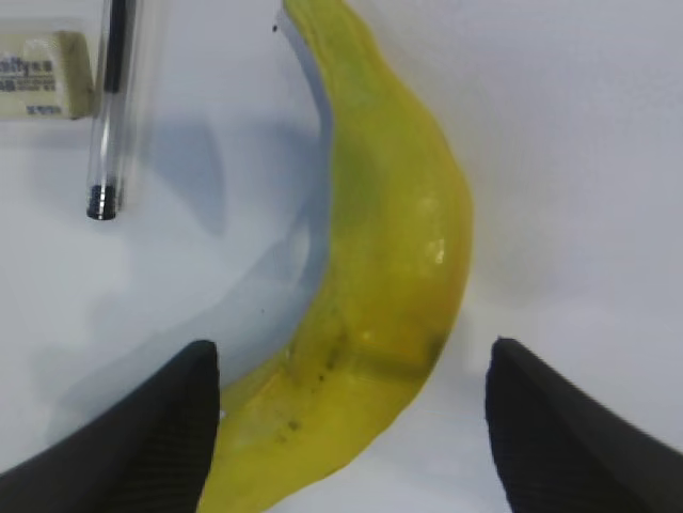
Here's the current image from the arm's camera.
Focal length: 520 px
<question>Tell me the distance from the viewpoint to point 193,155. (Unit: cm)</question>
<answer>15.1</answer>
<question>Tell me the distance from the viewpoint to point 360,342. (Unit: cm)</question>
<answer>11.9</answer>
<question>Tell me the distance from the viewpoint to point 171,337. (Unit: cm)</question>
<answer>17.5</answer>
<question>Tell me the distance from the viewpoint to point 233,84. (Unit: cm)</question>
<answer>14.2</answer>
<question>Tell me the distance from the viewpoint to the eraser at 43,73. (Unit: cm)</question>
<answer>13.7</answer>
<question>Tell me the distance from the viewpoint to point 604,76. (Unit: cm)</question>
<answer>12.7</answer>
